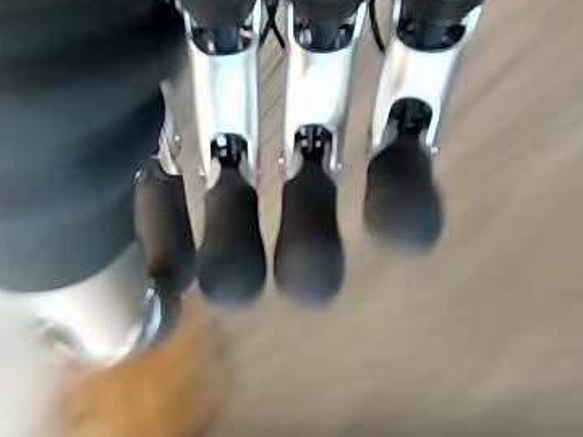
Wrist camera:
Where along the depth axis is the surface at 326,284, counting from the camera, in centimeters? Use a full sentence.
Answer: The surface at 326,284 sits 12.1 centimetres from the camera.
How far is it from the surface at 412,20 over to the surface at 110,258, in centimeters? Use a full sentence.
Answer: The segment joining the surface at 412,20 and the surface at 110,258 has a length of 7.9 centimetres.
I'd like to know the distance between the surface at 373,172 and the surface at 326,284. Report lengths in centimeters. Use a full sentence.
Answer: The estimated distance from the surface at 326,284 to the surface at 373,172 is 2.9 centimetres.
